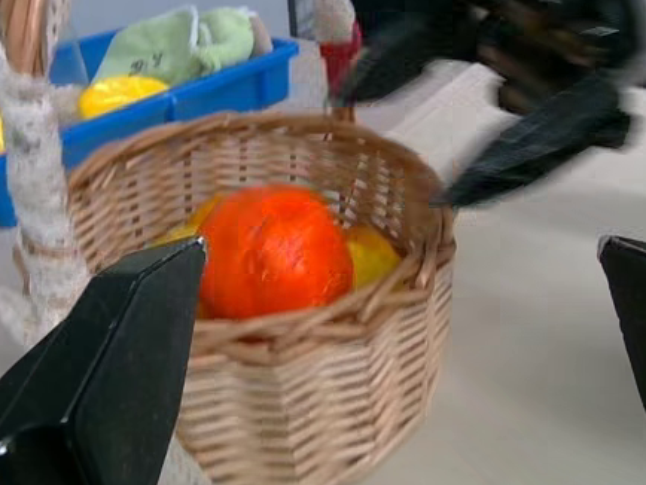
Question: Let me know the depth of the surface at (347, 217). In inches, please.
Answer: Estimated at 14.0 inches.

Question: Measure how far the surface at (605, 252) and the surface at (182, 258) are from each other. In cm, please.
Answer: Close to 7.0 centimetres.

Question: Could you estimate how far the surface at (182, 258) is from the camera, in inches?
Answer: That's 3.7 inches.

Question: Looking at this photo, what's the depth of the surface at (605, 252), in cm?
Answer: About 9.7 centimetres from the camera.

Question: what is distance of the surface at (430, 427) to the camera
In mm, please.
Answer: Roughly 281 millimetres from the viewpoint.

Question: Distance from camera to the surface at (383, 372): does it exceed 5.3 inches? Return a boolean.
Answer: true

